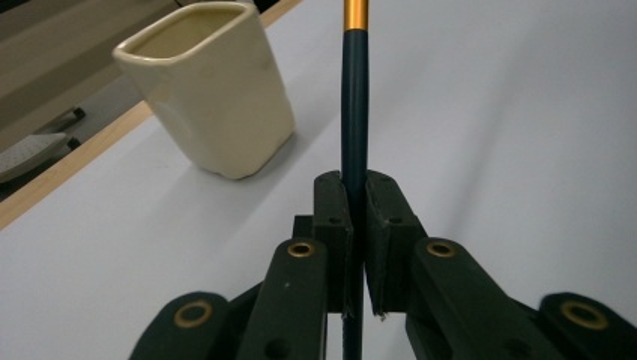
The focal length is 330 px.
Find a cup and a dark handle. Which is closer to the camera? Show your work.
Cup: at (217, 96), depth: about 20.6 cm
Dark handle: at (355, 96), depth: about 8.1 cm
Compare the depths: 8.1 < 20.6
Answer: dark handle
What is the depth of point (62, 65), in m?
1.118
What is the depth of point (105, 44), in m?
1.195
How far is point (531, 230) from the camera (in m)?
0.181
